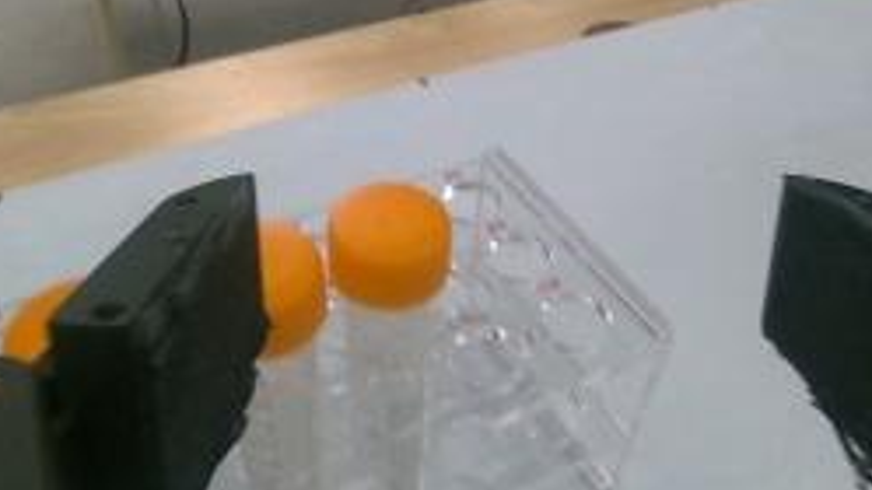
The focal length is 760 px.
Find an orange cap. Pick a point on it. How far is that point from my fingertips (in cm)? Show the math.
Where the fingertips would meet: pixel (504, 227), depth ≈ 11.2 cm
Orange cap: pixel (390, 222), depth ≈ 12.7 cm
Ahead = object depth − fingertip depth = 12.7 − 11.2 = 1.5 cm
Right of the fingertips ≈ -1.8 cm
Down from the fingertips ≈ -0.1 cm
Straight-line distance = √(ahead² + right² + down²) = √(1.5² + (-1.8)² + (-0.1)²) = 2.3 cm
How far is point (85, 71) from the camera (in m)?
1.665
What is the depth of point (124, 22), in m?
1.740
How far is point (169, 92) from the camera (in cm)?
40.8
